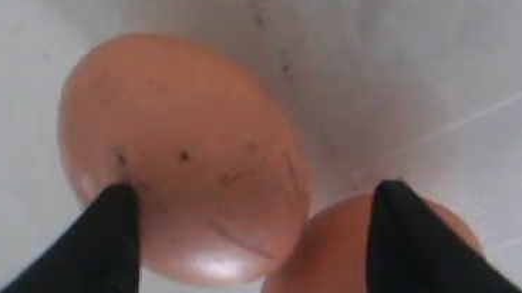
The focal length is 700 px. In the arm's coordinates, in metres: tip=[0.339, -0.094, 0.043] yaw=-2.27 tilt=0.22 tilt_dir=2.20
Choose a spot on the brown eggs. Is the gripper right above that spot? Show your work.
Brown eggs: at (181, 155)
Spot straight below the gripper: (253, 233)
Gap right in the picture ≈ -0.013 m
Gap up in the picture ≈ 0.012 m
Picture right, in the arm's axes = (cos(yaw), sin(yaw)) = (cos(-2.27), sin(-2.27)) = (-0.644, -0.765)
Picture up, in the arm's axes = (-sin(yaw), cos(yaw)) = (0.765, -0.644)
Move = gap right · picture right + gap up · picture up = -0.013 · (-0.644, -0.765) + 0.012 · (0.765, -0.644) = (0.018, 0.002) m
Goal = tip + move = (0.339, -0.094) + (0.018, 0.002) = (0.357, -0.092) m
Length of the move = √(0.018² + 0.002²) = 0.018 m
Lined up (within 0.02 m)? 0.018 < 0.02, so yes
